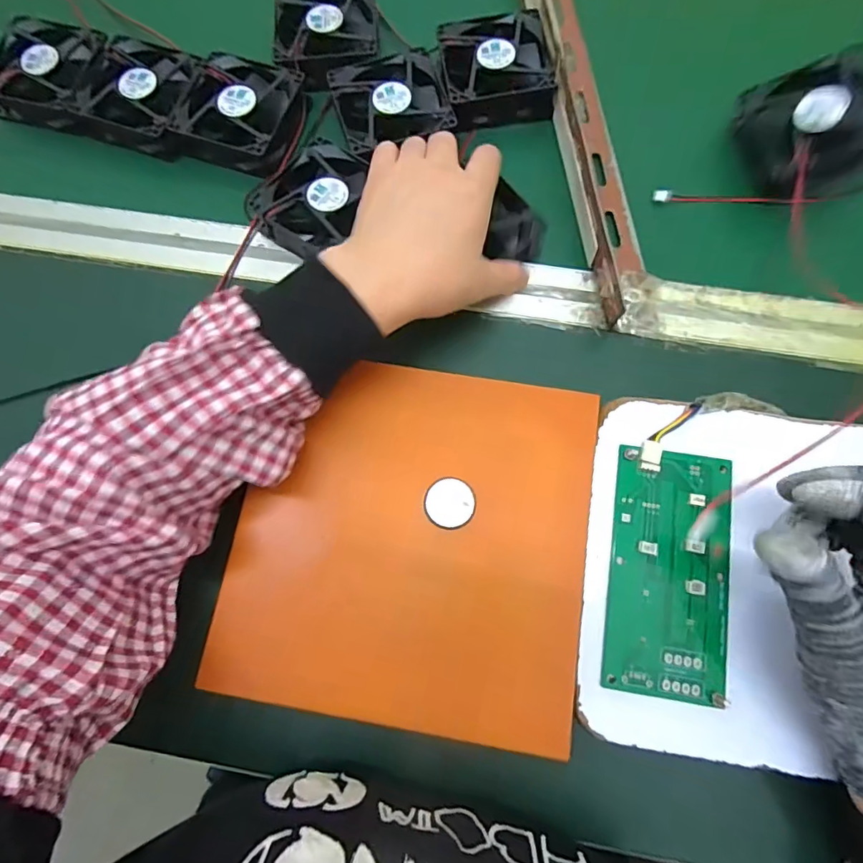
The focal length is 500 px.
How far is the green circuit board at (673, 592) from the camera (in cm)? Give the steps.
Opposite edges: (678, 453), (661, 699)
Physical size ≈ 13.7 cm
Apparent size = √((678 − 661)² + (699 − 453)²) = 247 px
Depth = focal length × physical size / apparent size = 500 × 13.7 / 247 = 27.7 cm
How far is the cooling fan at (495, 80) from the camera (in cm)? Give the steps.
Opposite edges: (442, 80), (553, 61)
Physical size ≈ 8.5 cm
Apparent size = √((553 − 442)² + (80 − 61)²) = 113 px
Depth = focal length × physical size / apparent size = 500 × 8.5 / 113 = 37.6 cm
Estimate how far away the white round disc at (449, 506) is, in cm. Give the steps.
Opposite edges: (423, 503), (476, 503)
Physical size ≈ 3.1 cm
Apparent size = 476 − 423 = 53 px
Depth = focal length × physical size / apparent size = 500 × 3.1 / 53 = 29.2 cm
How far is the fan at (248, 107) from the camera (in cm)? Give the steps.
Opposite edges: (186, 97), (302, 131)
Physical size ≈ 9.2 cm
Apparent size = √((302 − 186)² + (131 − 97)²) = 121 px
Depth = focal length × physical size / apparent size = 500 × 9.2 / 121 = 38.0 cm
